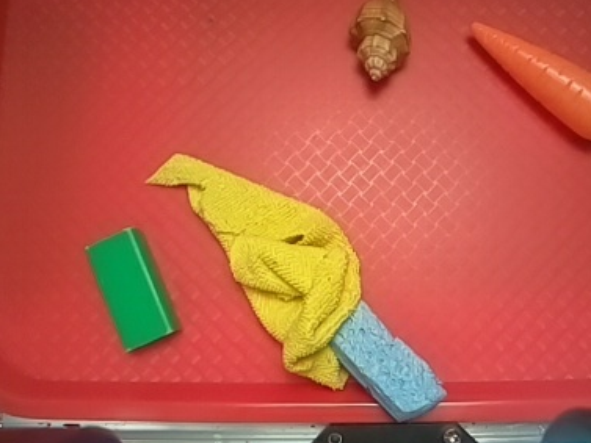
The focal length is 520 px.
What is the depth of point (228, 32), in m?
0.29
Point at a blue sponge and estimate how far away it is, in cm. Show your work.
Location: (392, 370)
Edge pixels: (344, 325), (430, 411)
Size in pixels = sqrt((430 - 344)^2 + (411 - 325)^2) = 122 px
Actual size ≈ 5.9 cm
Depth = focal length * actual size / size in pixels = 520 * 5.9 / 122 = 25.1 cm
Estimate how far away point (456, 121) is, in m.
0.28
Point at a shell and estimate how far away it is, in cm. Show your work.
Location: (380, 36)
Edge pixels: (353, 25), (402, 16)
Size in pixels = sqrt((402 - 353)^2 + (25 - 16)^2) = 50 px
Actual size ≈ 2.7 cm
Depth = focal length * actual size / size in pixels = 520 * 2.7 / 50 = 28.1 cm
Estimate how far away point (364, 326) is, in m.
0.26
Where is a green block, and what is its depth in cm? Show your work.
Location: (130, 291)
Edge pixels: (111, 236), (153, 341)
Size in pixels = sqrt((153 - 111)^2 + (341 - 236)^2) = 113 px
Actual size ≈ 6.0 cm
Depth = focal length * actual size / size in pixels = 520 * 6.0 / 113 = 27.6 cm
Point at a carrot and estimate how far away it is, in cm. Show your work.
Location: (555, 86)
Edge pixels: (553, 114), (588, 72)
Size in pixels = sqrt((588 - 553)^2 + (114 - 72)^2) = 55 px
Actual size ≈ 2.8 cm
Depth = focal length * actual size / size in pixels = 520 * 2.8 / 55 = 26.5 cm
